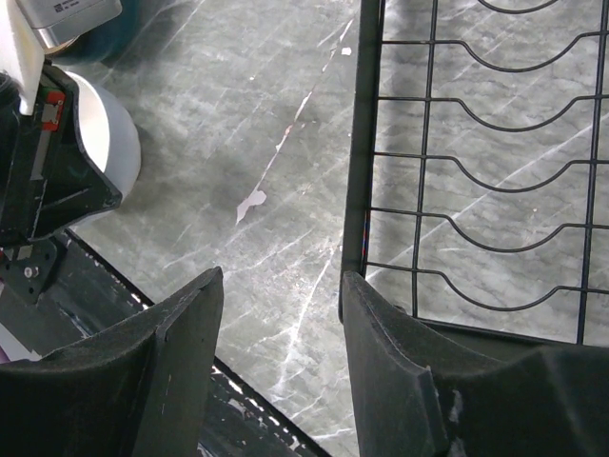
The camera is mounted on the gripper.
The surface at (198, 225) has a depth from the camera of 34.1 cm.
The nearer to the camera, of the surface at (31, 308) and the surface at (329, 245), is the surface at (329, 245).
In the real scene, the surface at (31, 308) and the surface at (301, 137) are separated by 32.0 cm, point to point.
